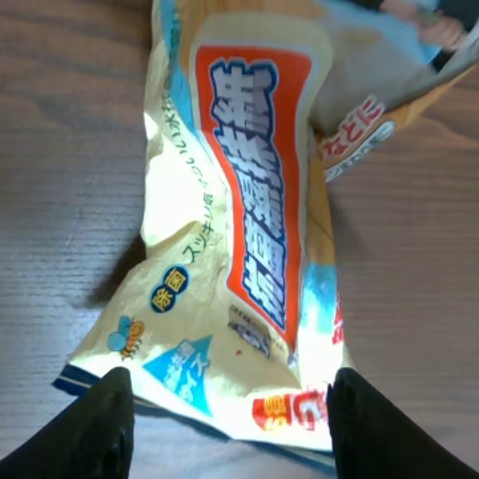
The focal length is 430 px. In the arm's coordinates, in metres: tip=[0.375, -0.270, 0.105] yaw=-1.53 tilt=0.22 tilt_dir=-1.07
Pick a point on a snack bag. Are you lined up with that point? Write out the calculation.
Snack bag: pixel (292, 79)
Spot straight below the gripper: (188, 258)
Error right in the image ≈ 0.020 m
Error up in the image ≈ 0.064 m
Image right, in the arm's axes = (cos(yaw), sin(yaw)) = (cos(-1.53), sin(-1.53)) = (0.041, -0.999)
Image up, in the arm's axes = (-sin(yaw), cos(yaw)) = (0.999, 0.041)
Move = error right × image right + error up × image up = 0.020 × (0.041, -0.999) + 0.064 × (0.999, 0.041) = (0.065, -0.017) m
Target = tip + move = (0.375, -0.270) + (0.065, -0.017) = (0.440, -0.287) m
Distance to move = √(0.065² + (-0.017)²) = 0.067 m
Lined up (within 0.02 m)? 0.067 ≥ 0.02, so no
